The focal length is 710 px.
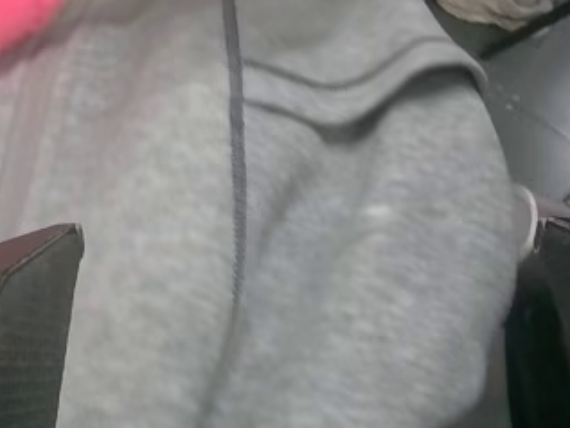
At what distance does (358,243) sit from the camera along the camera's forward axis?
21.4 cm

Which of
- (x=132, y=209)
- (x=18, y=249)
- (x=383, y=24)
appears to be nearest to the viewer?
(x=18, y=249)

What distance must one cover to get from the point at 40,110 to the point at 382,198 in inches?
4.47

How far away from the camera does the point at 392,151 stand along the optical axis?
0.761 ft

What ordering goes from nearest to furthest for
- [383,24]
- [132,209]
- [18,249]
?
1. [18,249]
2. [132,209]
3. [383,24]

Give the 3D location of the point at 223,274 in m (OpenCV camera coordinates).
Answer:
(-0.016, 0.015, 0.182)

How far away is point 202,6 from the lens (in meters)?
0.259

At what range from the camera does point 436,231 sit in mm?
217

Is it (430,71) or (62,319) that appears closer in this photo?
(62,319)

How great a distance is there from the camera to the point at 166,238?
18.6cm

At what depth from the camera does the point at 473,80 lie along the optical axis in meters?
0.260

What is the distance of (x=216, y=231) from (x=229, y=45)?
8.2 centimetres

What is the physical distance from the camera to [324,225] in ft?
0.716

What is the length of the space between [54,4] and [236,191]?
0.104 metres

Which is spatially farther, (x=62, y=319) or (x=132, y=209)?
(x=132, y=209)

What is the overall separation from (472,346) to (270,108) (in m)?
0.093

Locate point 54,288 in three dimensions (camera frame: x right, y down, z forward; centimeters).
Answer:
(-3.0, 1.0, 9.0)

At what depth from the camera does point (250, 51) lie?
0.244 m

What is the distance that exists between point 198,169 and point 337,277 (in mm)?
50

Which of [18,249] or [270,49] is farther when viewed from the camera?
[270,49]

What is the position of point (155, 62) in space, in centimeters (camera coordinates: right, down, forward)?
(-4.4, -5.1, 23.4)

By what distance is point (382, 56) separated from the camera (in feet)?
0.837

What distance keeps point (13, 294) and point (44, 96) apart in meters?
0.169
